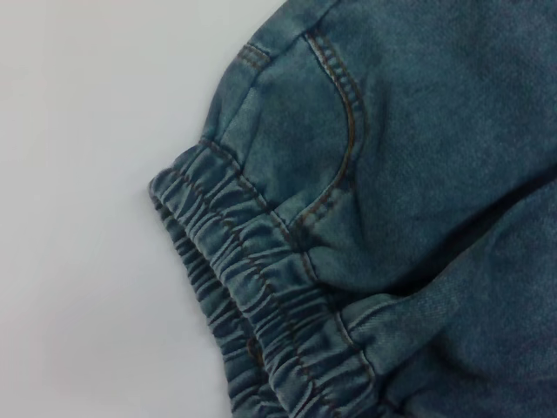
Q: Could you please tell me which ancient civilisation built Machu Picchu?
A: Machu Picchu was built by the Inca civilisation.
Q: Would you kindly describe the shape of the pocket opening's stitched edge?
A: A smooth curve
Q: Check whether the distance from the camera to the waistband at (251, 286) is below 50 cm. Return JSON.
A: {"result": true}
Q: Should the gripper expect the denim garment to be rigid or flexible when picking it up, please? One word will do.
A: Flexible
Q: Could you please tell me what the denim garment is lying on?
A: A plain whitish surface
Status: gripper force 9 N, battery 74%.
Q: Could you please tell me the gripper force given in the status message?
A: 9 N
